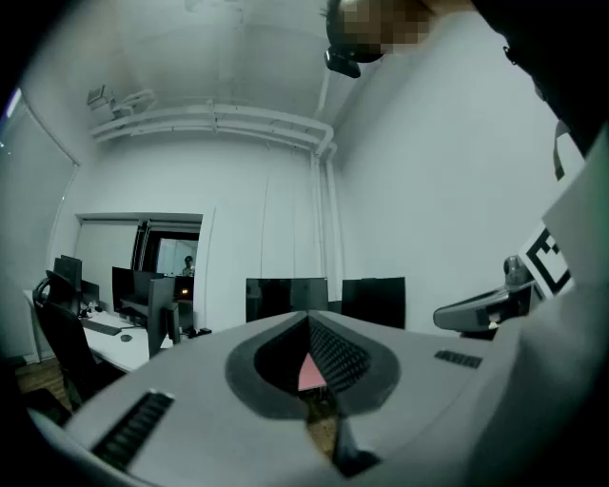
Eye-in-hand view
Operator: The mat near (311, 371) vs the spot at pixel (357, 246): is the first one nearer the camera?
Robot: yep
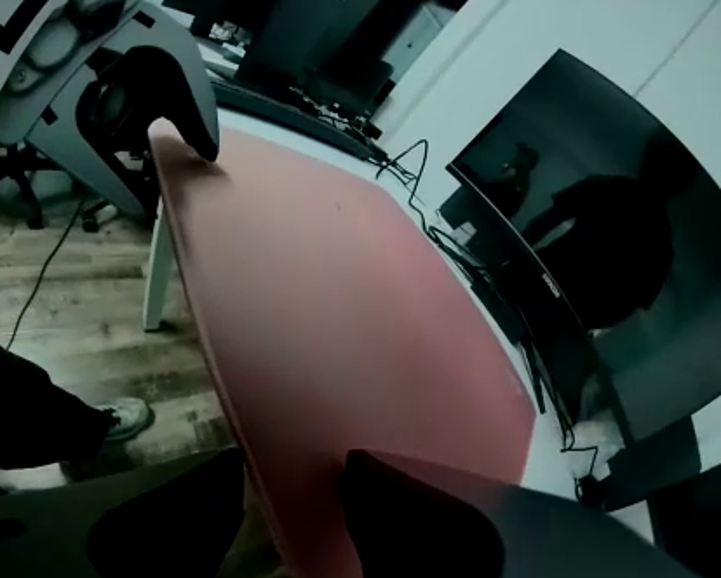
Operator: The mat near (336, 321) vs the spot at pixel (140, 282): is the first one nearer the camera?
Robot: yep
